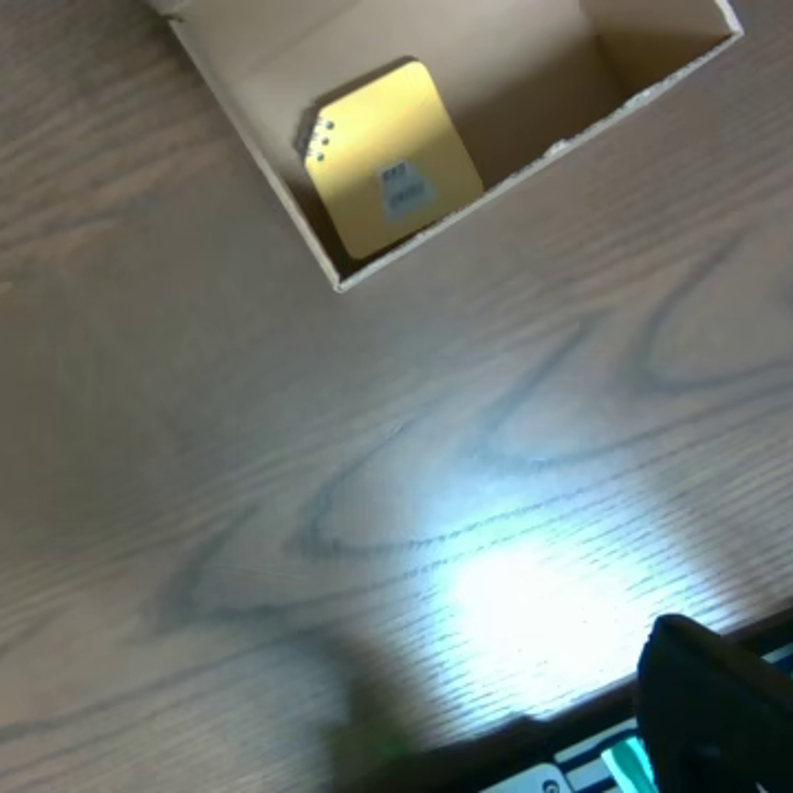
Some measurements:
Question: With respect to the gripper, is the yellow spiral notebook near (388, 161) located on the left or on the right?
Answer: right

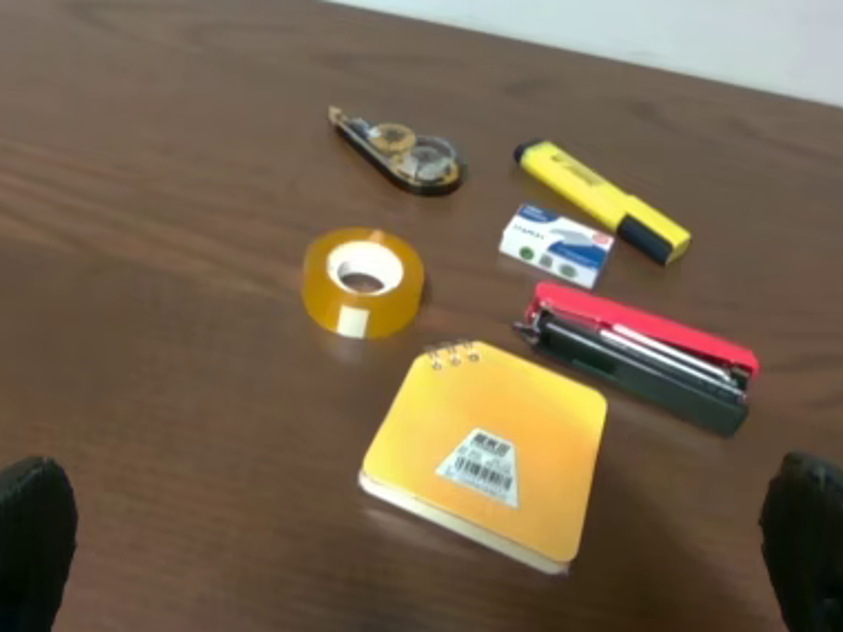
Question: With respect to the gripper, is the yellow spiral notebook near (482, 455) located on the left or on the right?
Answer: right

